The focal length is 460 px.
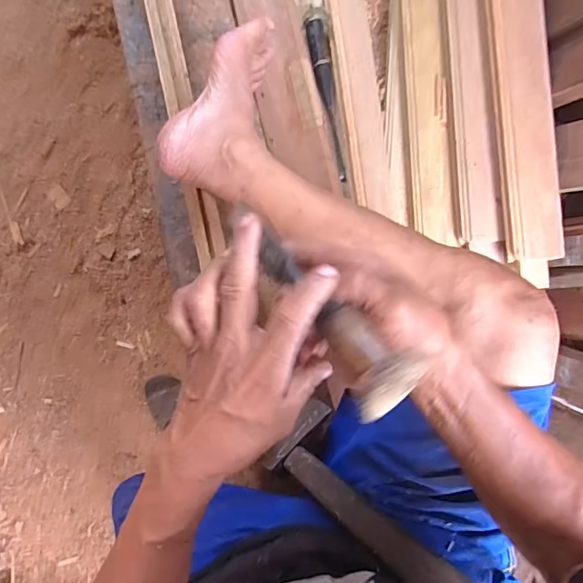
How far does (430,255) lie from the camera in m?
0.505

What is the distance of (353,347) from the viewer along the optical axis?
30.7 centimetres

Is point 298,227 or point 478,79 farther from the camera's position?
point 478,79

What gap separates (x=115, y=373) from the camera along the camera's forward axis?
1.170m

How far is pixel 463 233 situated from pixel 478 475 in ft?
1.786

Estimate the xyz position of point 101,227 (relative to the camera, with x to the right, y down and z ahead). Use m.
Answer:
(-0.527, -0.165, 1.270)

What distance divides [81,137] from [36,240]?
0.331 m

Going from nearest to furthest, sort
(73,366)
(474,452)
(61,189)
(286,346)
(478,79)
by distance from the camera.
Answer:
(286,346), (474,452), (478,79), (73,366), (61,189)

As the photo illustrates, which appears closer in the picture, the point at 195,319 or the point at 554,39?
the point at 195,319

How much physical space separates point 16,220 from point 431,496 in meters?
1.257

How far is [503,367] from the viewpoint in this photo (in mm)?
460

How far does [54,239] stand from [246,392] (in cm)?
115.3

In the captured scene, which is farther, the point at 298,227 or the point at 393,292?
the point at 298,227

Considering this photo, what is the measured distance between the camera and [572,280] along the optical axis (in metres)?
0.846

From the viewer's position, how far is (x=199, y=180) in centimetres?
54.6

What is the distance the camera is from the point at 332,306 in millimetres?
326

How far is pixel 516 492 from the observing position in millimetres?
342

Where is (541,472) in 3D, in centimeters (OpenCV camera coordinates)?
(18.9, 14.0, 33.9)

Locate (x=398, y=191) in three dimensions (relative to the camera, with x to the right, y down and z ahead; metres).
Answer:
(0.195, -0.175, 0.868)

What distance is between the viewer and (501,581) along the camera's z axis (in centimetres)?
41.9

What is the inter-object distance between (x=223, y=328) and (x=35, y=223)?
3.824ft

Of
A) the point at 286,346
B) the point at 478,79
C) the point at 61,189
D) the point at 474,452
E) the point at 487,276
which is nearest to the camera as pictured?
the point at 286,346

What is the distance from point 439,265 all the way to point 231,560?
388 millimetres
